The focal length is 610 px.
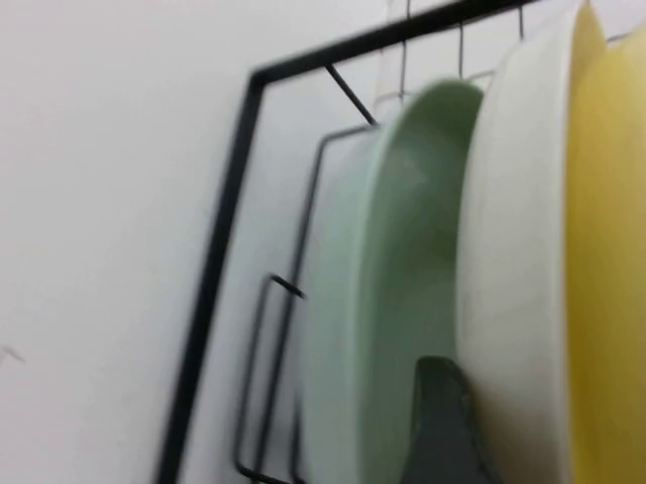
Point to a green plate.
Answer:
(403, 271)

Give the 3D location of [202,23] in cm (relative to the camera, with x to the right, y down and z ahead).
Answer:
(-6.3, -11.5, 31.8)

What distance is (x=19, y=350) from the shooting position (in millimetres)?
210

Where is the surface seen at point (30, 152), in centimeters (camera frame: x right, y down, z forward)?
(-10.8, -3.5, 22.7)

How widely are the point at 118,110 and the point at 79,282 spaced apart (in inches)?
3.07

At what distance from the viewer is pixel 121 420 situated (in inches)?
9.53

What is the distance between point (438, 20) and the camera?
28.5cm

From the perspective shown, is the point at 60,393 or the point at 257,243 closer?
the point at 60,393

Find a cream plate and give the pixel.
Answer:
(510, 232)

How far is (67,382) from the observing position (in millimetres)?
224

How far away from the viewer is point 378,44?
0.995ft

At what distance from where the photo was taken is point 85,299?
0.236 metres

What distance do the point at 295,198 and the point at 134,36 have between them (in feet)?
0.479

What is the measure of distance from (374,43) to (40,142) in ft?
0.530

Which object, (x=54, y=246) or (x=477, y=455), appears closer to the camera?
(x=477, y=455)

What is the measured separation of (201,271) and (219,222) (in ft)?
0.089

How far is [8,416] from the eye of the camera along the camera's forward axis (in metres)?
0.203

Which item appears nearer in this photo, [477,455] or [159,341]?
[477,455]

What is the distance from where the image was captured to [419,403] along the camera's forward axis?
9.4 cm
